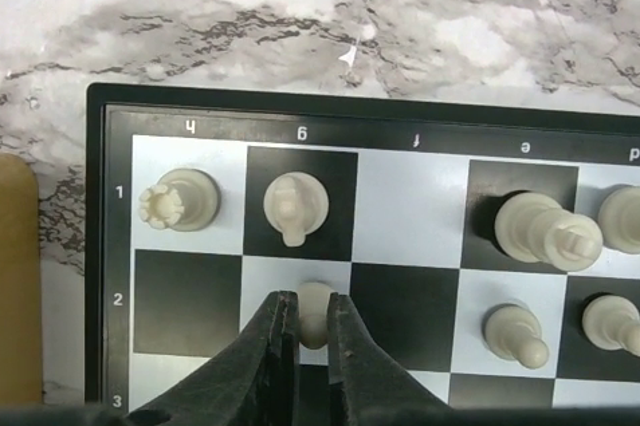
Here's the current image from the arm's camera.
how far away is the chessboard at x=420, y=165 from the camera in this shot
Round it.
around 17 cm
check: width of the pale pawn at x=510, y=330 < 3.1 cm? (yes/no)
yes
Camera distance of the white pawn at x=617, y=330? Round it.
around 16 cm
